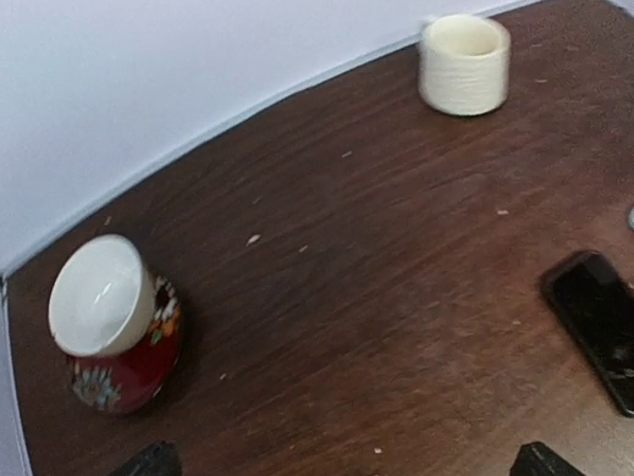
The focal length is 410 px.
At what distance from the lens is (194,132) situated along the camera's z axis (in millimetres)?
524

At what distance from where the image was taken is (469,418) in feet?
0.958

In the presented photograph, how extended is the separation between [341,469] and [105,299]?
0.941 ft

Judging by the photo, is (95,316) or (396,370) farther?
(95,316)

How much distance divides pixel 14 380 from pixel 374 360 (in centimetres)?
44.3

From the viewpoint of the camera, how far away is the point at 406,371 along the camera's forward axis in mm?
323

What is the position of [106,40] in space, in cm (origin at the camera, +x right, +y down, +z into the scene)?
(-23.3, -21.8, 38.1)

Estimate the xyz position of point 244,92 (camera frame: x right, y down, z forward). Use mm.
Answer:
(-96, -192, 515)

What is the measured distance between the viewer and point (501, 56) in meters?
0.385

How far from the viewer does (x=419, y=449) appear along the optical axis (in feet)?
0.947

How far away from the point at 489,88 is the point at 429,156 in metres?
0.107

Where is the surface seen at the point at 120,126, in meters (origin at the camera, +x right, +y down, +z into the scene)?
(-0.247, -0.141, 0.465)

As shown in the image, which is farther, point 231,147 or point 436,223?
point 231,147

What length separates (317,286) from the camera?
1.244 feet

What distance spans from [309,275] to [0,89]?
1.325 ft

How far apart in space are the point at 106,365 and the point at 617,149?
614 mm

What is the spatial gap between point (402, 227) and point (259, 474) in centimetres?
26.1

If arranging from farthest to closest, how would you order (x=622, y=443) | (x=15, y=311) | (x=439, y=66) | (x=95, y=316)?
1. (x=15, y=311)
2. (x=439, y=66)
3. (x=95, y=316)
4. (x=622, y=443)

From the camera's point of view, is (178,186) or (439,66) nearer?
(439,66)

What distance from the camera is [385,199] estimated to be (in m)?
0.411

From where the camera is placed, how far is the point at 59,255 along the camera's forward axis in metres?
0.480

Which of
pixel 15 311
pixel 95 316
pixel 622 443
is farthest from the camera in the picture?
pixel 15 311

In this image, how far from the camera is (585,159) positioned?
38.6 cm
